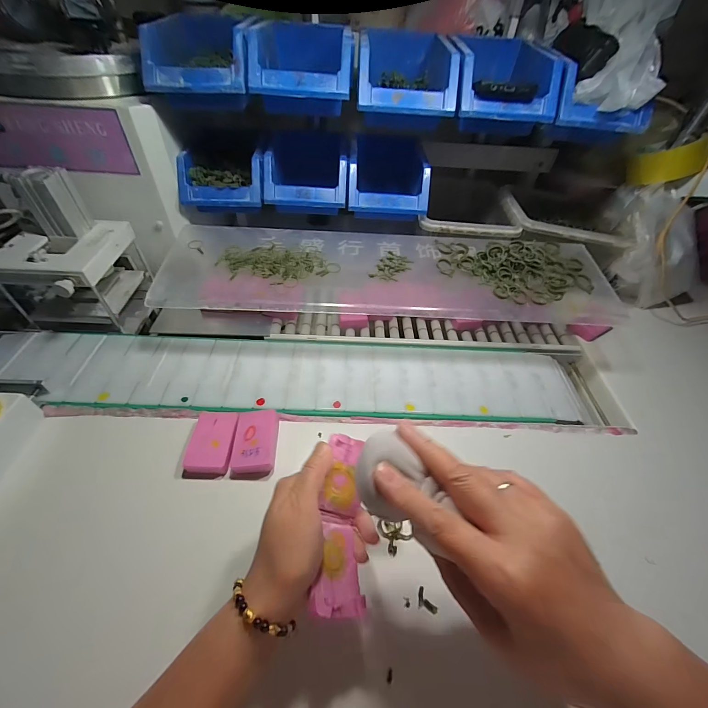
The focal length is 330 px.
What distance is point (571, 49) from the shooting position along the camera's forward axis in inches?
16.89

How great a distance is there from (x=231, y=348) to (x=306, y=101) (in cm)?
33.7

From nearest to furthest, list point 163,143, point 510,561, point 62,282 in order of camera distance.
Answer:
point 510,561 → point 62,282 → point 163,143

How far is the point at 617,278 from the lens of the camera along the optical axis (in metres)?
0.58

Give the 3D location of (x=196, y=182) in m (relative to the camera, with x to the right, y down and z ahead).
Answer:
(-0.247, -0.268, 0.521)

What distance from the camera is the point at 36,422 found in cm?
38.3

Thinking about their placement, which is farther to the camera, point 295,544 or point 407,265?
point 407,265

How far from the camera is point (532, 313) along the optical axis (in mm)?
435

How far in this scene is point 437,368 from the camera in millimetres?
472

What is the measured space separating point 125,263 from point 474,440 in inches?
23.93

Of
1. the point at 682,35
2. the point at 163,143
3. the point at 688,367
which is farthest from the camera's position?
the point at 682,35

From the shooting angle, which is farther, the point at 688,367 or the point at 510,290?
the point at 688,367

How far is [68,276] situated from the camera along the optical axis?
0.42 m

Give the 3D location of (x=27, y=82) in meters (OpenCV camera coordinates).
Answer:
(-0.428, -0.355, 0.437)

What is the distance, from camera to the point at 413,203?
514 mm

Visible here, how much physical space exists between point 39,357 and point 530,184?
855 millimetres

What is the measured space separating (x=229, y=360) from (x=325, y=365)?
0.13m

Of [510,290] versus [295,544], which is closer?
[295,544]

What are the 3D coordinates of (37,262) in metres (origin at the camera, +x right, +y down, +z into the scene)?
(-0.399, -0.116, 0.421)

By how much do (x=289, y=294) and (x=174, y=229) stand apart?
0.868ft

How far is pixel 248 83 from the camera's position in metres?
0.40

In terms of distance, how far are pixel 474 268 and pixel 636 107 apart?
277mm

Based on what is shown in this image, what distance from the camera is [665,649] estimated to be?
0.17 metres
